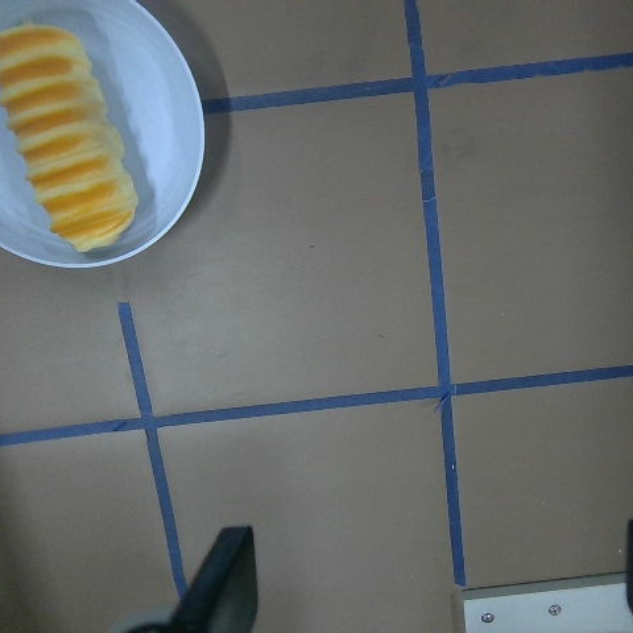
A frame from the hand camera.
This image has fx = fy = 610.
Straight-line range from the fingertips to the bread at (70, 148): 38.1 cm.
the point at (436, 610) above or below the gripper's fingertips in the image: Below.
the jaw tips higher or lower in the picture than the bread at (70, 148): Lower.
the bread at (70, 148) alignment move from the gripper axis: Left 22.9 cm, then up 14.2 cm.
